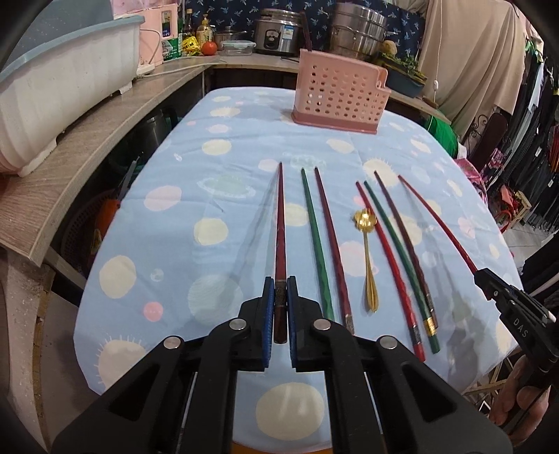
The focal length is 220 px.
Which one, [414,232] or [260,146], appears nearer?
[414,232]

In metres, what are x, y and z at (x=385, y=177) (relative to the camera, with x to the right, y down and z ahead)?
(0.165, -0.076, 0.303)

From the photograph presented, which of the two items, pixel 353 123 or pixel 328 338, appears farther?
pixel 353 123

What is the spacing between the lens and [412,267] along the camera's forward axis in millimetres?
209

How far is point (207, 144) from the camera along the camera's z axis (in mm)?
303

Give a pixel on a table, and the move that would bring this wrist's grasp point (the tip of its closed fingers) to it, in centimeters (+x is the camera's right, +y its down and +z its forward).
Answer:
(182,217), offset (-10.6, -4.5, 8.5)

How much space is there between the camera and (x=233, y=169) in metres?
0.271

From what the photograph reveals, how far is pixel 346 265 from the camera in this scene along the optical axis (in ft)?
0.669

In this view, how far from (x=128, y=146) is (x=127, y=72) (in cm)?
25.8

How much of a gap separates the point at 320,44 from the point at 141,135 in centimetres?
116.6

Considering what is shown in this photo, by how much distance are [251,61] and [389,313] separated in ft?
2.852

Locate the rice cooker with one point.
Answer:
(275, 33)

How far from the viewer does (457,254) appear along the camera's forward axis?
227mm

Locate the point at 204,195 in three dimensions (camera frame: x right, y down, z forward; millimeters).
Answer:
(-88, -36, 238)

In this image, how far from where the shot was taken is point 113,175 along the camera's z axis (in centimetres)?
48.4

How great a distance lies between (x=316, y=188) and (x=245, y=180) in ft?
0.294

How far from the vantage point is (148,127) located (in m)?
0.485

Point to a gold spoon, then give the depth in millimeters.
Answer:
(368, 258), 211 millimeters

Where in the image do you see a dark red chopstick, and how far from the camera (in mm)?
(279, 223), 212 mm

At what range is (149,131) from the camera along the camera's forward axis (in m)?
0.492

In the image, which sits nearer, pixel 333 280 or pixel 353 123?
pixel 333 280
